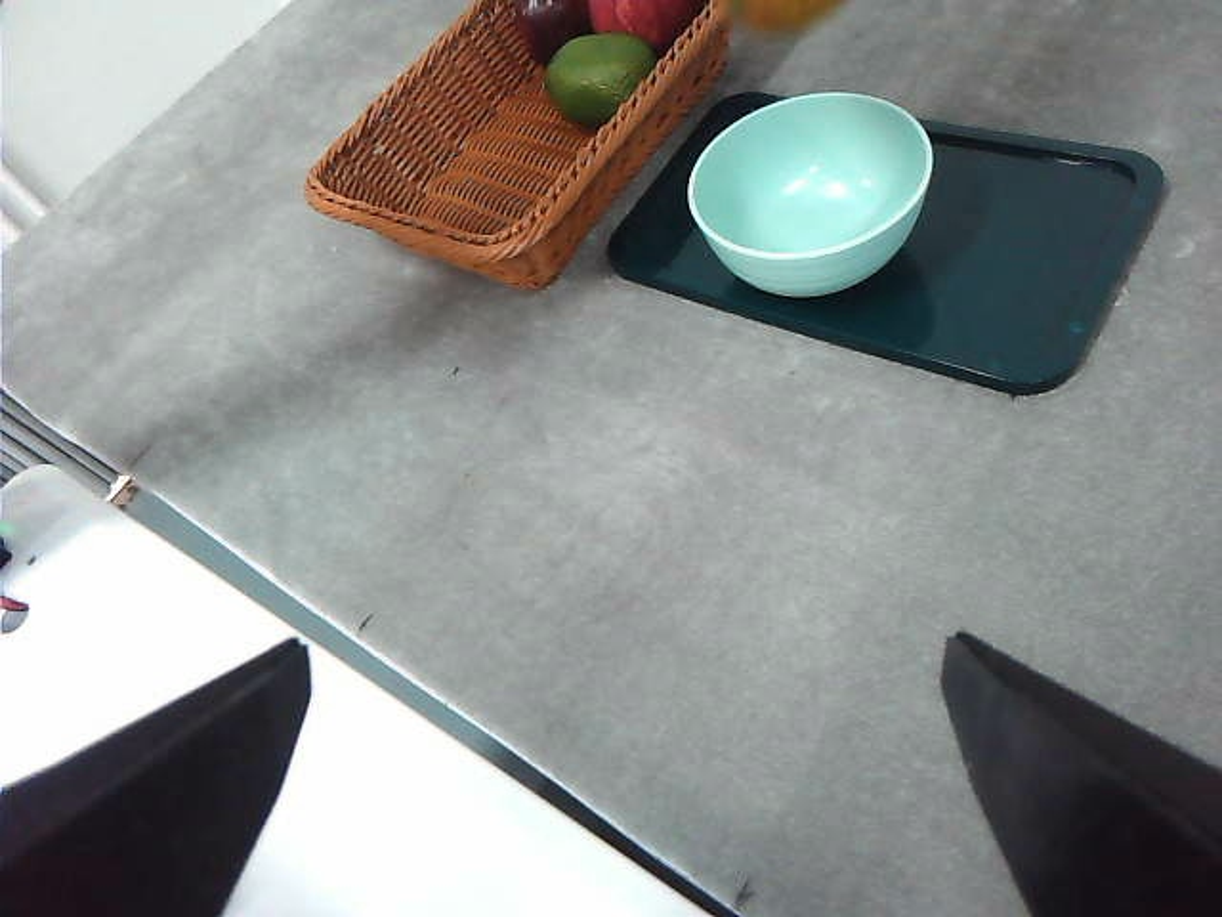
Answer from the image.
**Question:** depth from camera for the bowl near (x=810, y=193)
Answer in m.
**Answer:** 0.483 m

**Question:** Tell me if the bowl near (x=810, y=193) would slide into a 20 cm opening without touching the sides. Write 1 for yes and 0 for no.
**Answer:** 1

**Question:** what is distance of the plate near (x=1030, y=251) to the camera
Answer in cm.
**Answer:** 43.8 cm

